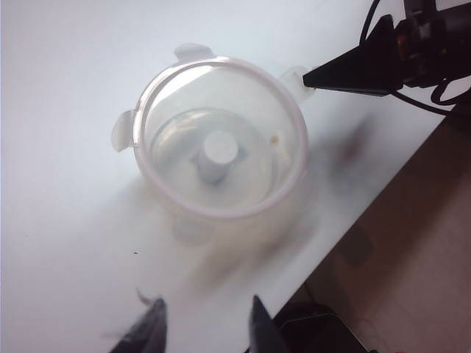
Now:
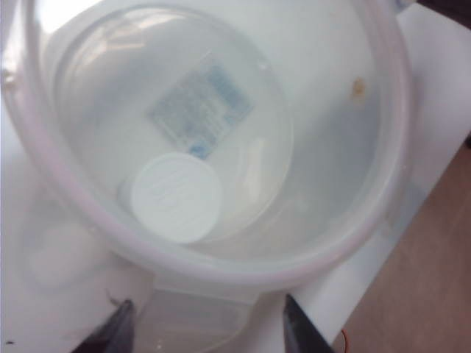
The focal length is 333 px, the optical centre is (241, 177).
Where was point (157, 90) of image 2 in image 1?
[198, 147]
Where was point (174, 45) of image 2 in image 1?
[207, 126]
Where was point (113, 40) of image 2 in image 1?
[180, 125]
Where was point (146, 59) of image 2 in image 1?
[193, 133]
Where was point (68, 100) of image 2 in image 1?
[159, 154]
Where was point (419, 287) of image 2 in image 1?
out of view
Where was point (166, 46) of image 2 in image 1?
[203, 127]
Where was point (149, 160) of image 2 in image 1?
[193, 180]
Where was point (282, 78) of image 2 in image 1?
[268, 136]
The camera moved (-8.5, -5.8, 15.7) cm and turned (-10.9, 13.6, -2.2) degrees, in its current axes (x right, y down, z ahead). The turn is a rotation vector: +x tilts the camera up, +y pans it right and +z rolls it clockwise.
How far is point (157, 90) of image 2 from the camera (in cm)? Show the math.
In image 1: (198, 147)
Lens distortion: small
With the camera's turn undone = (198, 147) rotated by (10.9, -13.6, 2.2) degrees = (112, 73)
Parallax in x = 112 - 157 = -45 px
Pixels from centre = 112 - 241 = -129 px
Depth = (focal length × move right - pixels from centre × move ahead) / parallax = (333 × (-8.5) - (-129) × 15.7) / (-45) = (-2830.5 - (-2025.3)) / (-45) = -805.2 / (-45) = 17.9 cm
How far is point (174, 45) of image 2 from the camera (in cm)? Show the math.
In image 1: (207, 126)
Lens distortion: small
With the camera's turn undone = (207, 126) rotated by (10.9, -13.6, 2.2) degrees = (123, 50)
Parallax in x = 123 - 174 = -51 px
Pixels from centre = 123 - 241 = -118 px
Depth = (focal length × move right - pixels from centre × move ahead) / parallax = (333 × (-8.5) - (-118) × 15.7) / (-51) = (-2830.5 - (-1852.6)) / (-51) = -977.9 / (-51) = 19.2 cm
